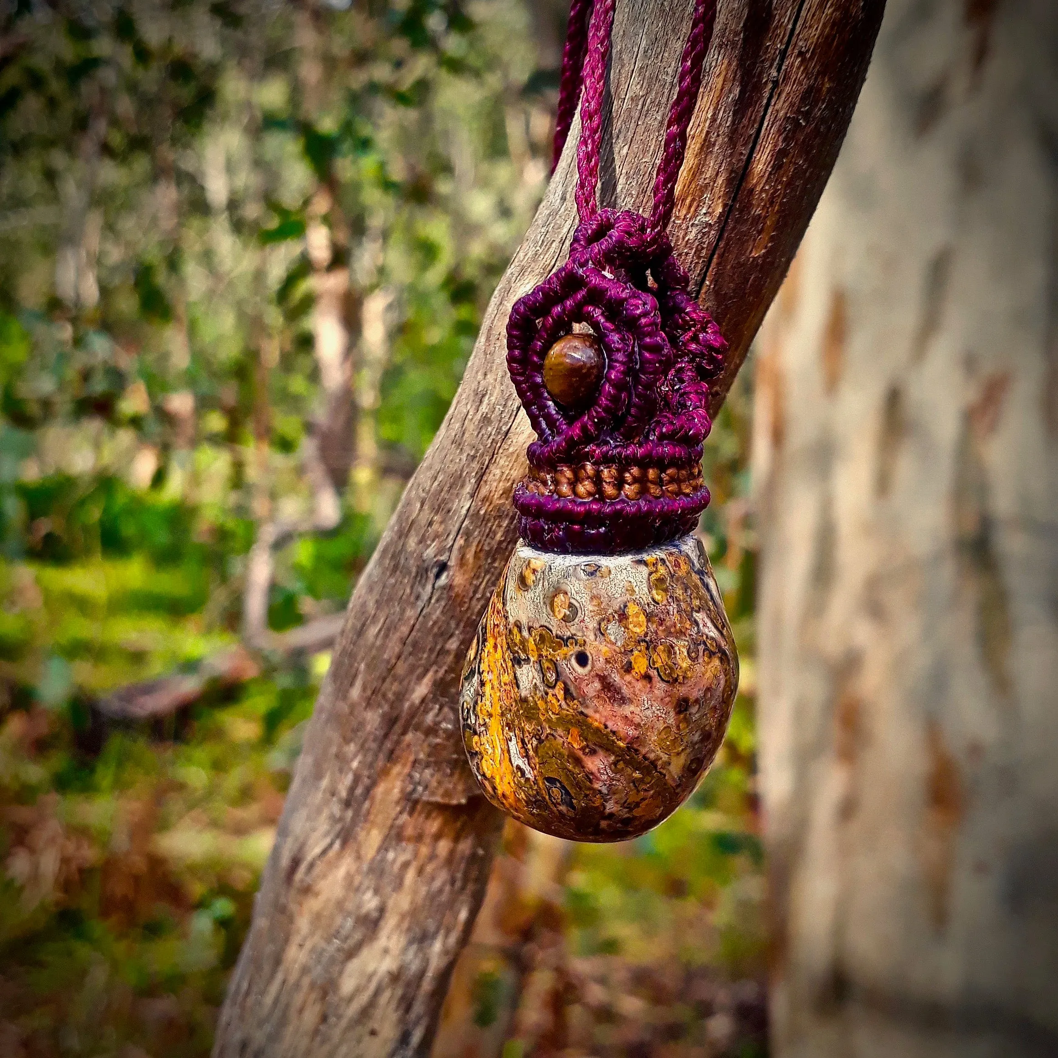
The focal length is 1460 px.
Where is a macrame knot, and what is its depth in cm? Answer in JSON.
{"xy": [634, 397], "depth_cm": 14.2}
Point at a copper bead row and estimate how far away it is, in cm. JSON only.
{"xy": [613, 480], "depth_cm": 14.1}
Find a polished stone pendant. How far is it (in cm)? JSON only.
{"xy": [599, 688], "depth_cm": 14.0}
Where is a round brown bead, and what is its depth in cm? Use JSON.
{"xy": [573, 369], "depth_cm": 13.9}
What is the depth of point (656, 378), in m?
0.141
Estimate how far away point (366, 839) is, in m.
0.182
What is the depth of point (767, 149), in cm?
15.1
